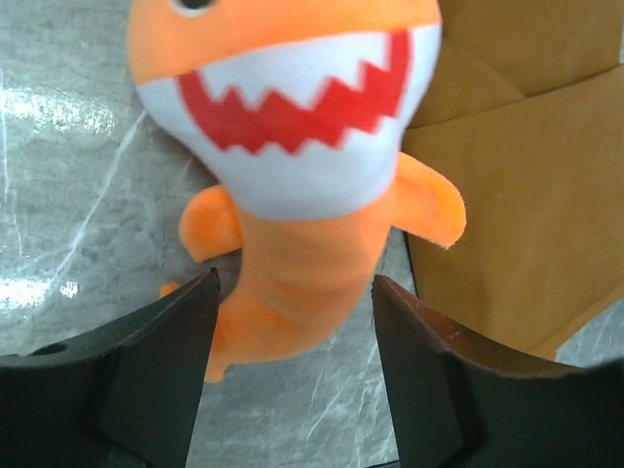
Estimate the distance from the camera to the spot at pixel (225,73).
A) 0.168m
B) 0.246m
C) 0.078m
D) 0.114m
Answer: D
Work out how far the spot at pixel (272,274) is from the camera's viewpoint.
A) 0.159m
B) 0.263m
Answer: A
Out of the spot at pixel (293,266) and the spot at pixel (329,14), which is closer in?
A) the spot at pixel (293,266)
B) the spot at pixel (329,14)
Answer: B
